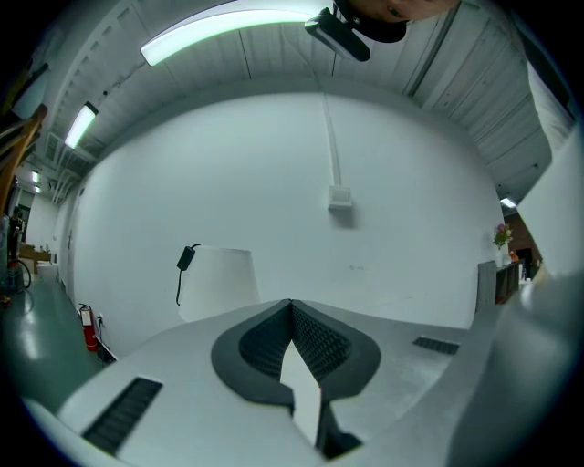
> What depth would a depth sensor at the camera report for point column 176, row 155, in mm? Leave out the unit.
623
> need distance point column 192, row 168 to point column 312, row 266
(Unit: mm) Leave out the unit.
770
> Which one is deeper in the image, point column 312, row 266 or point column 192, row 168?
point column 192, row 168
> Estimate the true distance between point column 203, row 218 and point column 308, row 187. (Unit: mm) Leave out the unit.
470
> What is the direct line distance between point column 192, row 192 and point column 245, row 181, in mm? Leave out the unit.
274
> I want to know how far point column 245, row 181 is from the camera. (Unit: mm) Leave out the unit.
561
